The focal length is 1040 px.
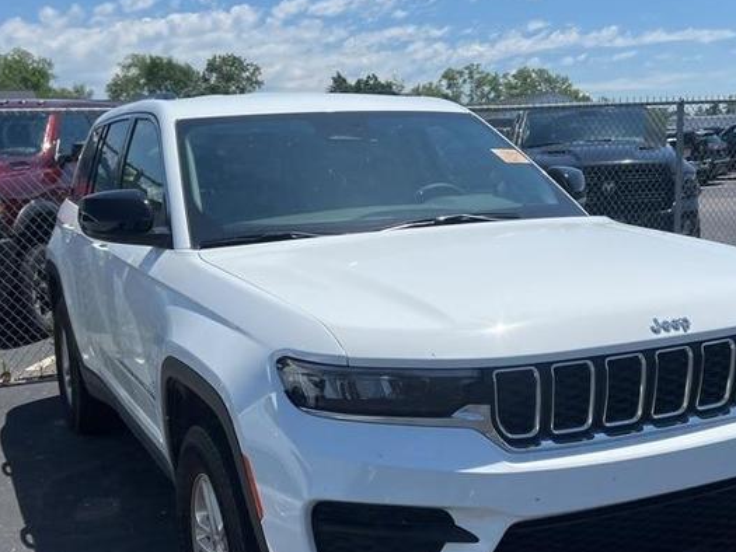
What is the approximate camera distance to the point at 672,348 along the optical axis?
9.08 feet

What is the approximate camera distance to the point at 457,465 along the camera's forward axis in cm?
252

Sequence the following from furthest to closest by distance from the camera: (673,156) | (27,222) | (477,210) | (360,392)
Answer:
(673,156), (27,222), (477,210), (360,392)

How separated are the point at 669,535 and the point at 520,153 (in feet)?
7.81

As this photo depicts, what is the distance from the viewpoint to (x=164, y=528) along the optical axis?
4550 mm

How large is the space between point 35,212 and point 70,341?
275 centimetres

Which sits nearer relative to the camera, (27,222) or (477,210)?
(477,210)

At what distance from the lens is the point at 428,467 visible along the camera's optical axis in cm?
252

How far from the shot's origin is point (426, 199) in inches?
164

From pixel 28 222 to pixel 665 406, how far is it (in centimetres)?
643

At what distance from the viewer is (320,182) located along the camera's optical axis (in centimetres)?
405

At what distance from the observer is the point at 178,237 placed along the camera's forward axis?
3.72 meters

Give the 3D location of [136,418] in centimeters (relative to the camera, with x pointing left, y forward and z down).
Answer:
(97, 434, 60)

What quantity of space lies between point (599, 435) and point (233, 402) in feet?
3.26

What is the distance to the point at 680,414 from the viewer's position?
2800mm

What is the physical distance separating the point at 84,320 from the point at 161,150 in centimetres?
141

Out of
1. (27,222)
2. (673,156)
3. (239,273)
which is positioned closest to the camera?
(239,273)

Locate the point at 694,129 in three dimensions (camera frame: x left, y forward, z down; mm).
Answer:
(-5110, 16197, -2287)

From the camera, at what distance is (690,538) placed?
279cm

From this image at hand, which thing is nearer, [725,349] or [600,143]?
[725,349]

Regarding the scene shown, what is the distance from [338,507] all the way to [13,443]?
155 inches

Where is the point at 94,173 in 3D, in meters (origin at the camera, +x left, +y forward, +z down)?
(1.46, 5.59, -0.55)

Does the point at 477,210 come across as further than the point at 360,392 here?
Yes
